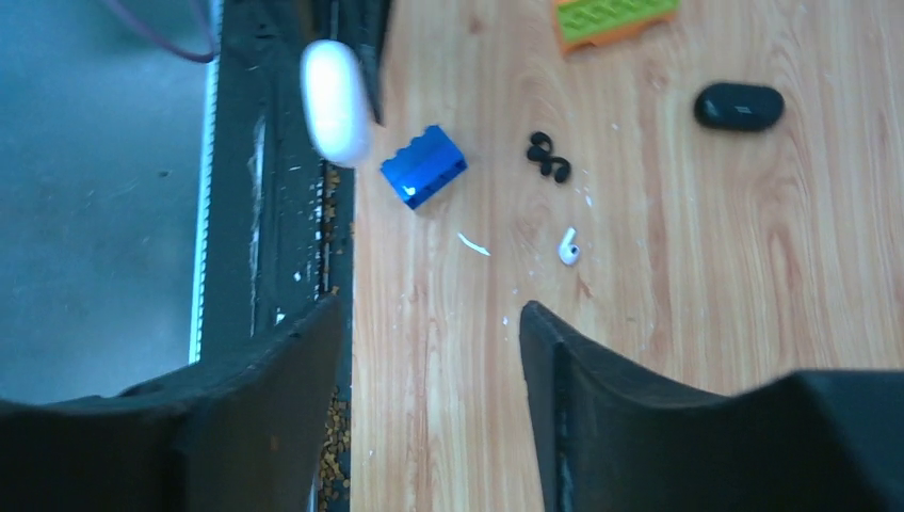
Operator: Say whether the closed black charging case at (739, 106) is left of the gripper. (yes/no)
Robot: no
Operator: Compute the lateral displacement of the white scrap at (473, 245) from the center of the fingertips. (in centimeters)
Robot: right: 2.9 cm
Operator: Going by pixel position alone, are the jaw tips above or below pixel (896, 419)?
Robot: above
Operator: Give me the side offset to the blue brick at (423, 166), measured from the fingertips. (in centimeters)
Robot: left: 1.5 cm
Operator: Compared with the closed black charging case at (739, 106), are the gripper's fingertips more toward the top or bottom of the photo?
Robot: bottom
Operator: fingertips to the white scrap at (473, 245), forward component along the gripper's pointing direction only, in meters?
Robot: about 0.183 m
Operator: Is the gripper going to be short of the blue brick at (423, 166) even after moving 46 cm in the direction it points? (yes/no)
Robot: no
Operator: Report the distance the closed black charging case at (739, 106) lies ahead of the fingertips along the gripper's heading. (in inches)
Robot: about 9.5 in
